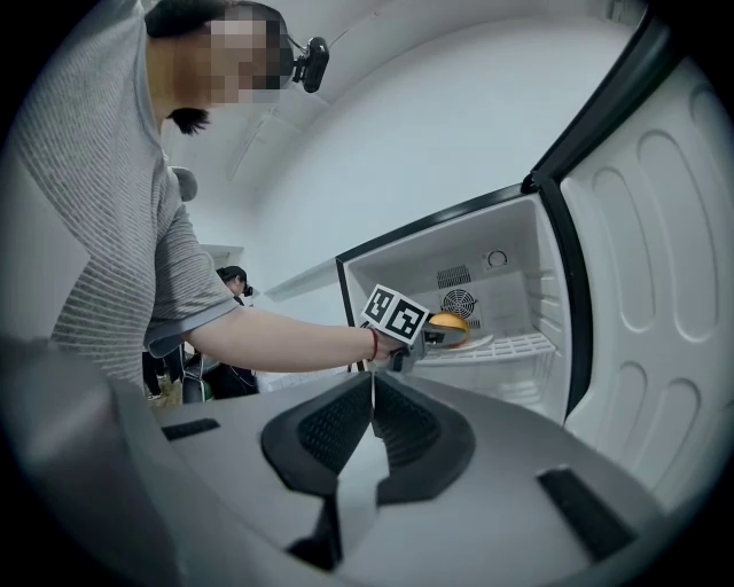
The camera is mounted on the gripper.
### How far is point (274, 343) from where the picture was taken? Roughly is fine.
From the look of it, point (274, 343) is 220 mm from the camera.

### How far away from the viewer does point (287, 243) sit? Roughly is fine.
The depth of point (287, 243) is 1742 mm.

### What distance is point (419, 135) from the camera at? Roughly is fine.
The photo places point (419, 135) at a depth of 832 mm.

### Can you tell if point (244, 172) is more than 930 mm away from the camera?
yes

### How far is point (309, 307) from me, looking through this camera? Roughly is fine.
Point (309, 307) is at a depth of 1649 mm.

### camera to point (467, 201) distance pls
Roughly is fine.
The distance from the camera to point (467, 201) comes out to 228 mm.

